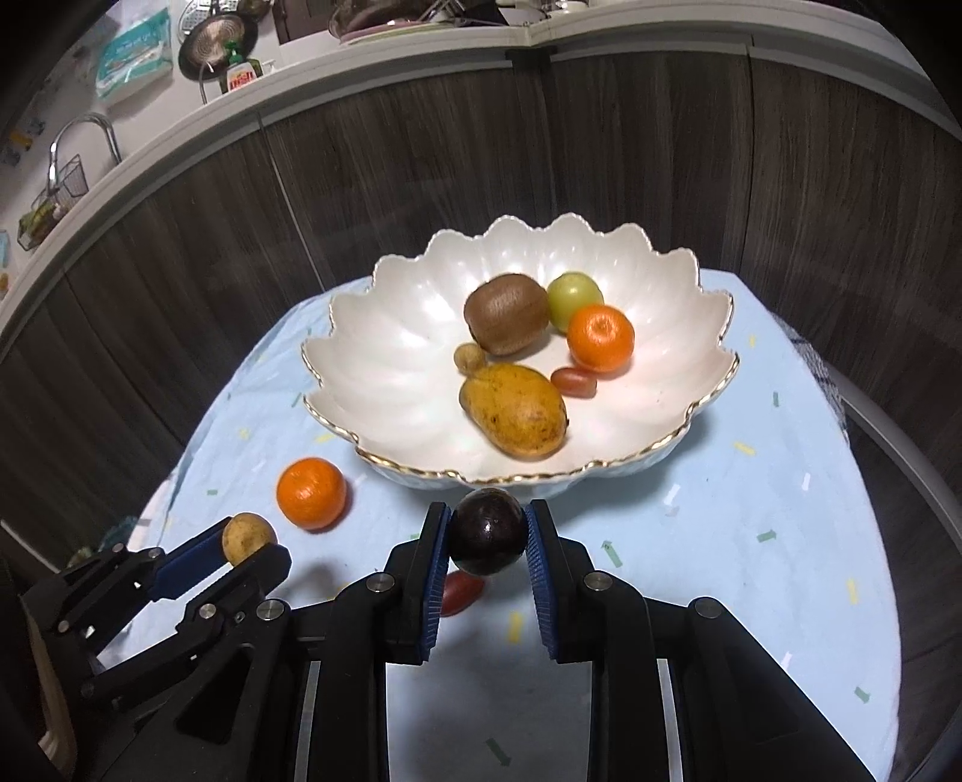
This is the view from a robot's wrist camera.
Determine the vector, in centimeters, from the camera's origin to the mango, with components along x right, y down, z forward.
[1.4, -0.3, 19.8]
Measured from the camera, what are the coordinates of the dark plum along x right, y down, z forward? Please use centimeters.
[0.0, 3.4, 10.6]
